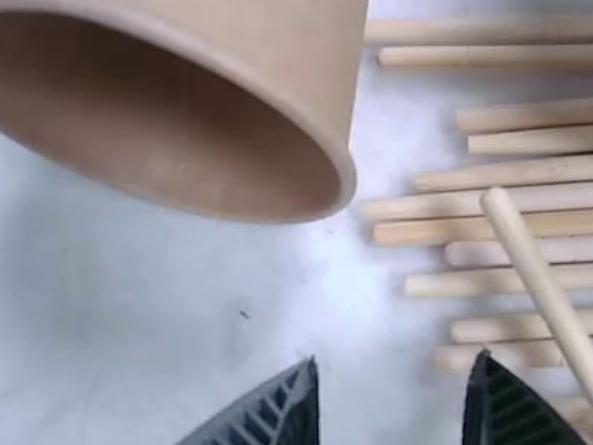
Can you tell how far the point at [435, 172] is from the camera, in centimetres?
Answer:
16.8 centimetres
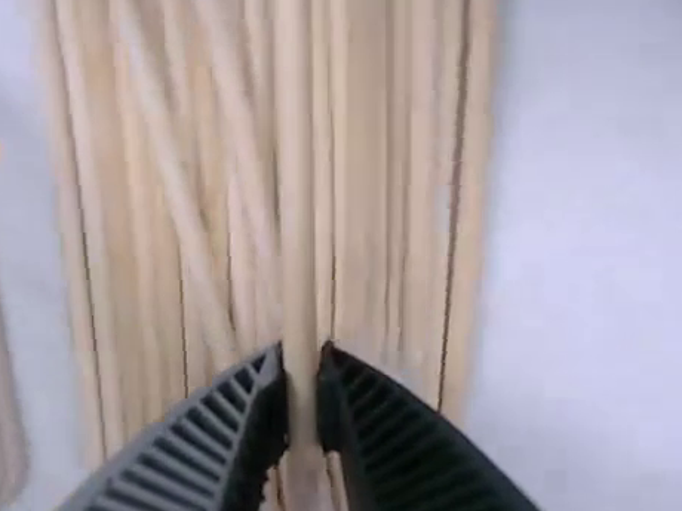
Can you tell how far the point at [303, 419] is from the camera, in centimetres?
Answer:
13.3 centimetres
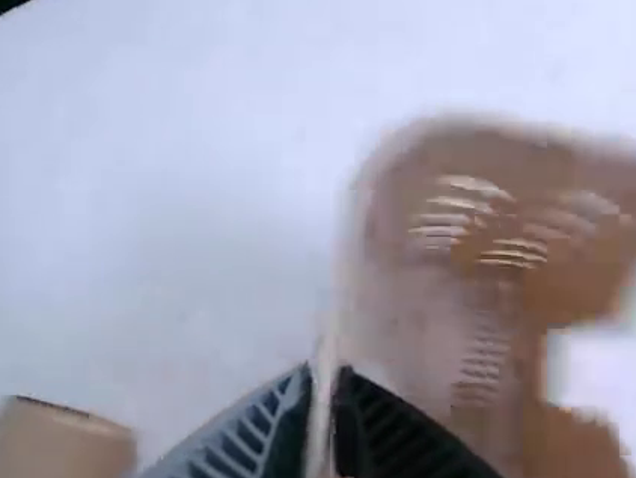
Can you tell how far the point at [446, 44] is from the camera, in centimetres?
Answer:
29.5 centimetres
